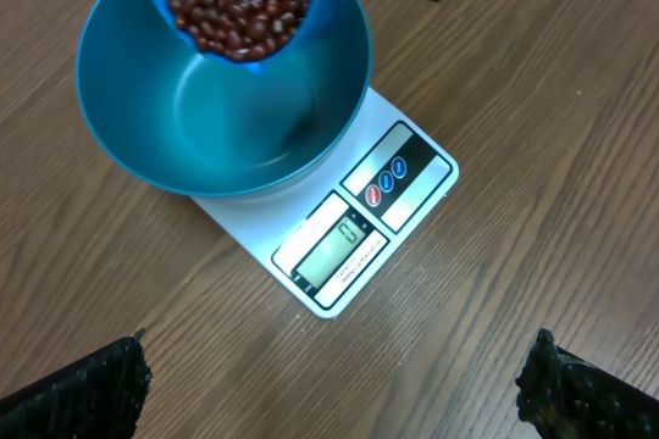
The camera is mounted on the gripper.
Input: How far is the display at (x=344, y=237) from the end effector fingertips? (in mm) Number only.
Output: 189
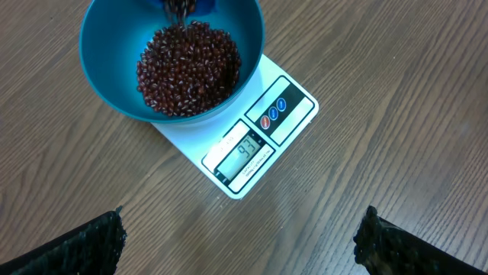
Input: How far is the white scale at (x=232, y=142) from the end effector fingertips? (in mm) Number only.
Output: 190
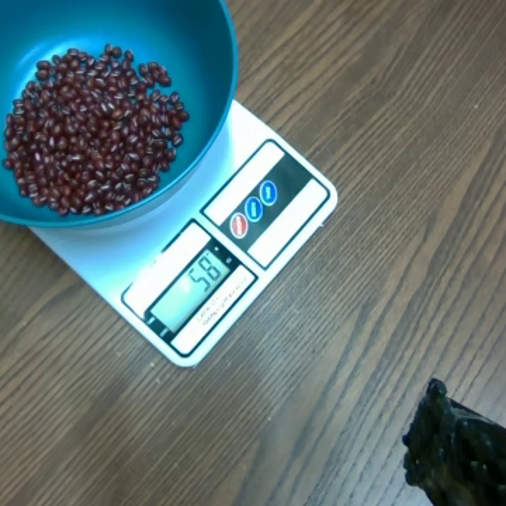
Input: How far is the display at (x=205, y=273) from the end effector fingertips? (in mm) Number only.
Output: 190
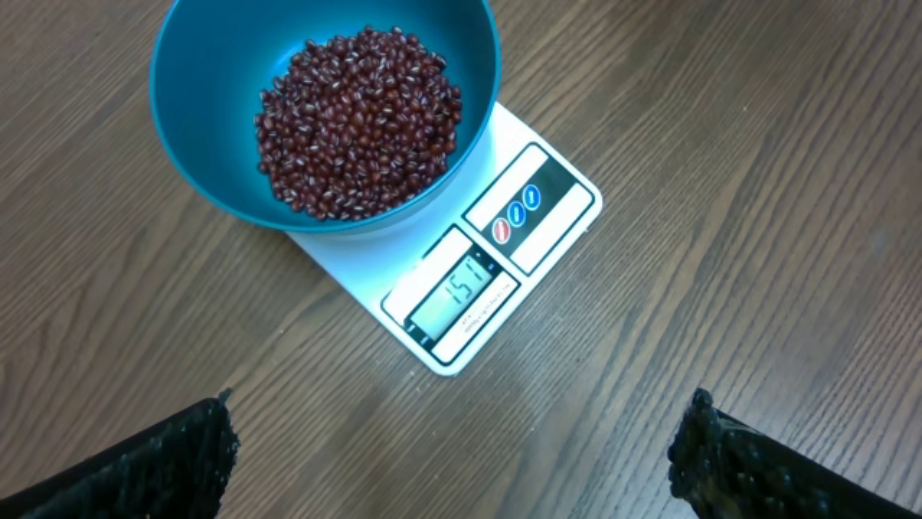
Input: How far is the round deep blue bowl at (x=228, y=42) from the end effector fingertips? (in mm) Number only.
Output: 258
